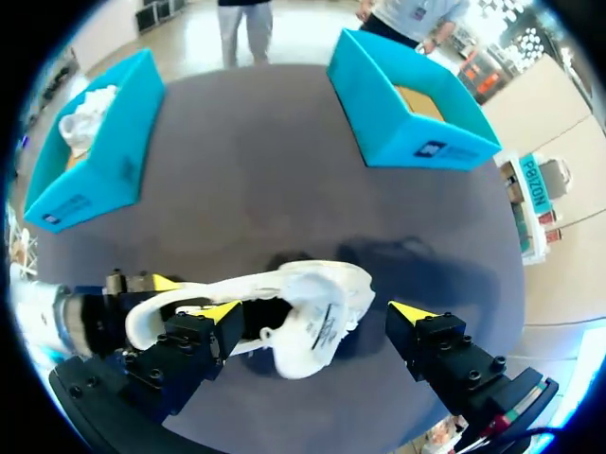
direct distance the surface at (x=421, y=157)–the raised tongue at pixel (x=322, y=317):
327 millimetres.
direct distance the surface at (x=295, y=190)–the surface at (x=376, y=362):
306 millimetres.
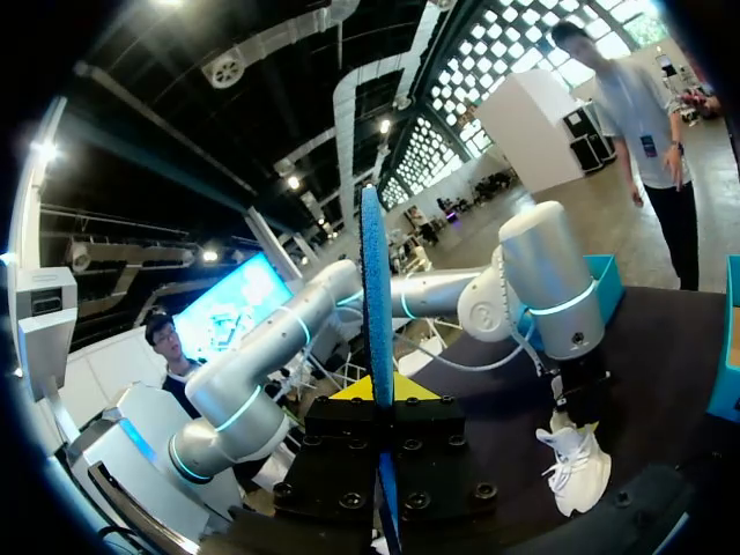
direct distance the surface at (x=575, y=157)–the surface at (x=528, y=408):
5862 millimetres.
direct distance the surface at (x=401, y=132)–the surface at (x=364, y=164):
1761 millimetres.
